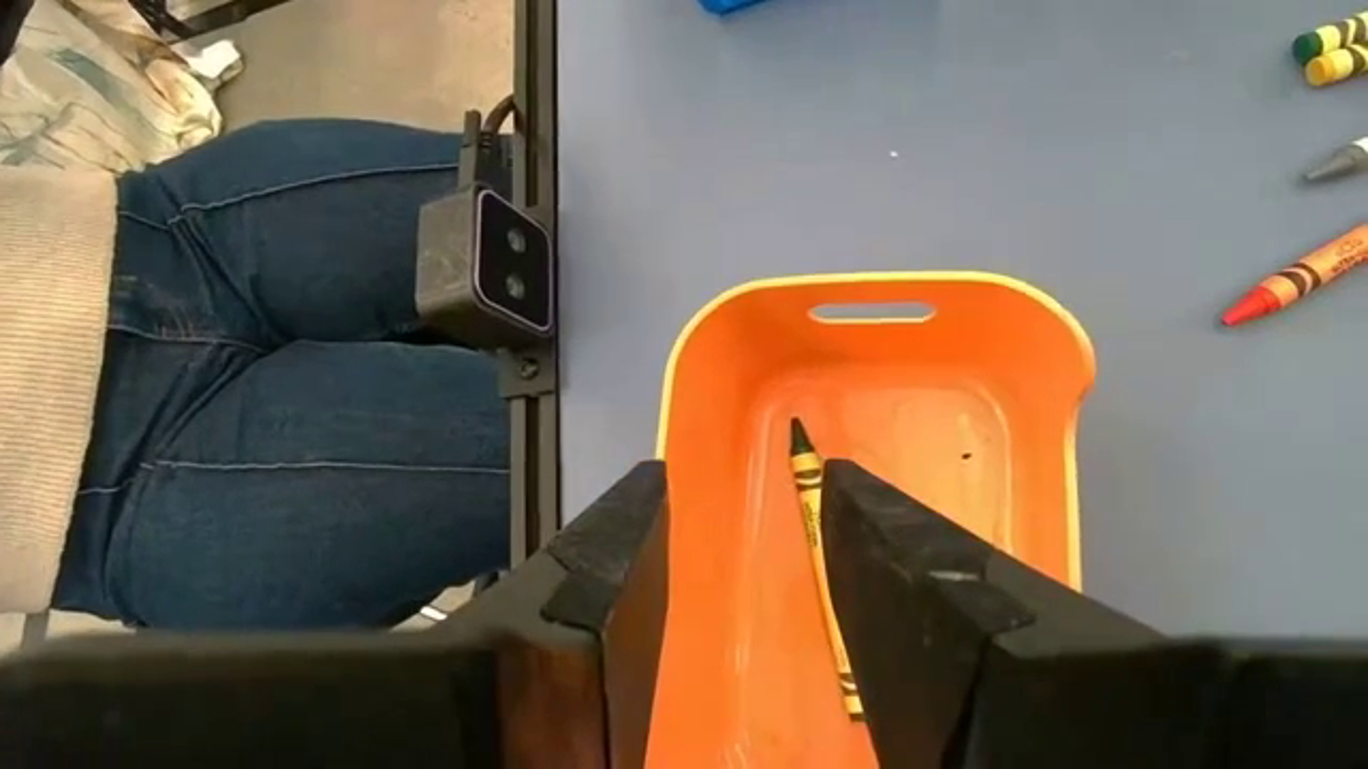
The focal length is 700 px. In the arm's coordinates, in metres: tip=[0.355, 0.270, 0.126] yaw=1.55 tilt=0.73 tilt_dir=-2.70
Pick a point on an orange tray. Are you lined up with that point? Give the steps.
Orange tray: pixel (933, 396)
Going straight down, the gripper lands at: (866, 539)
Gap right in the image ≈ 0.024 m
Gap up in the image ≈ 0.044 m
Image right, in the arm's axes = (cos(yaw), sin(yaw)) = (cos(1.55), sin(1.55)) = (0.021, 1.000)
Image up, in the arm's axes = (-sin(yaw), cos(yaw)) = (-1.000, 0.021)
Move = gap right · image right + gap up · image up = 0.024 · (0.021, 1.000) + 0.044 · (-1.000, 0.021) = (-0.043, 0.025) m
Goal = tip + move = (0.355, 0.270) + (-0.043, 0.025) = (0.312, 0.295) m
Length of the move = √((-0.043)² + 0.025²) = 0.050 m
Lined up (within 0.02 m)? 0.050 ≥ 0.02, so no
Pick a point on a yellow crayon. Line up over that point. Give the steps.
Yellow crayon: pixel (804, 462)
Going straight down, the gripper lands at: (866, 539)
Gap right in the image ≈ -0.016 m
Gap up in the image ≈ 0.024 m
Image right, in the arm's axes = (cos(yaw), sin(yaw)) = (cos(1.55), sin(1.55)) = (0.021, 1.000)
Image up, in the arm's axes = (-sin(yaw), cos(yaw)) = (-1.000, 0.021)
Move = gap right · image right + gap up · image up = -0.016 · (0.021, 1.000) + 0.024 · (-1.000, 0.021) = (-0.024, -0.015) m
Goal = tip + move = (0.355, 0.270) + (-0.024, -0.015) = (0.331, 0.255) m
Length of the move = √((-0.024)² + (-0.015)²) = 0.028 m
Lined up before moving (within 0.02 m)? 0.028 ≥ 0.02, so no
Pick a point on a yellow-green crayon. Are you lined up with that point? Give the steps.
Yellow-green crayon: pixel (1328, 39)
Going straight down, the gripper lands at: (866, 539)
Gap right in the image ≈ 0.143 m
Gap up in the image ≈ 0.140 m
Image right, in the arm's axes = (cos(yaw), sin(yaw)) = (cos(1.55), sin(1.55)) = (0.021, 1.000)
Image up, in the arm's axes = (-sin(yaw), cos(yaw)) = (-1.000, 0.021)
Move = gap right · image right + gap up · image up = 0.143 · (0.021, 1.000) + 0.140 · (-1.000, 0.021) = (-0.137, 0.146) m
Goal = tip + move = (0.355, 0.270) + (-0.137, 0.146) = (0.218, 0.416) m
Length of the move = √((-0.137)² + 0.146²) = 0.200 m
Lined up (within 0.02 m)? 0.200 ≥ 0.02, so no
